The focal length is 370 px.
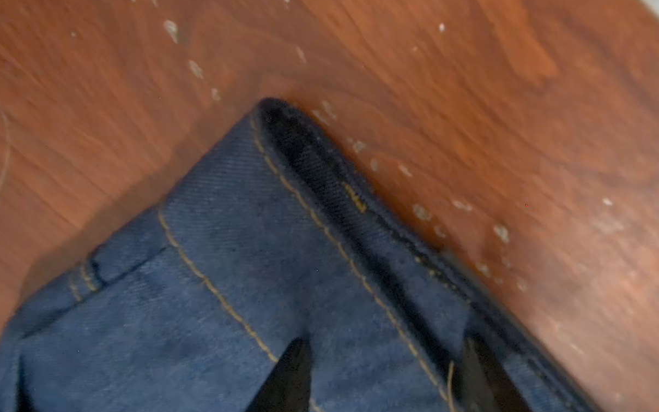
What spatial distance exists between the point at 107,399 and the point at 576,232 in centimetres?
14.7

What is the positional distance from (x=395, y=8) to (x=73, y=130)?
0.103m

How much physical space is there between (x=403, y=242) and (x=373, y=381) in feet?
0.122

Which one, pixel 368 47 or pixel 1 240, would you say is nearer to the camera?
pixel 368 47

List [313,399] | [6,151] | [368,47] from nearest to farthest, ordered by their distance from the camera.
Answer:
[368,47]
[313,399]
[6,151]

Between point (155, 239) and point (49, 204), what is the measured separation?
0.165ft

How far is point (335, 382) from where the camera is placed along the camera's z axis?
4.20 inches

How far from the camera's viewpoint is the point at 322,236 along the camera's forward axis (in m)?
0.096

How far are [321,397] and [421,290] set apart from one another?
0.134 ft

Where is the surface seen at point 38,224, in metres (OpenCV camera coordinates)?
(-0.095, 0.004, 0.142)

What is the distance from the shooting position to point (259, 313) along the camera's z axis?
108 mm

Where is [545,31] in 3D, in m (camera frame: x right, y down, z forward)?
(0.046, -0.035, 0.069)

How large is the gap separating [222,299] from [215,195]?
28 millimetres

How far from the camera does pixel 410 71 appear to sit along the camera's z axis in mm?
82

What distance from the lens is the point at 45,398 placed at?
5.81 inches

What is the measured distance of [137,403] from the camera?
0.441 feet

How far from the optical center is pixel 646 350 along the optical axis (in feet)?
0.282

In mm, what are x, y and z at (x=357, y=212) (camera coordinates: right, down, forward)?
(8, 1, 93)

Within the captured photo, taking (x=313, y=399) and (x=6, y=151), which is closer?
(x=313, y=399)

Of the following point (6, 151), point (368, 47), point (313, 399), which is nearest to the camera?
point (368, 47)

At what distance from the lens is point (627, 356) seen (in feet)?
0.289

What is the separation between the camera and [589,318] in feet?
0.289

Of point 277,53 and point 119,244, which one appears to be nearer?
point 277,53
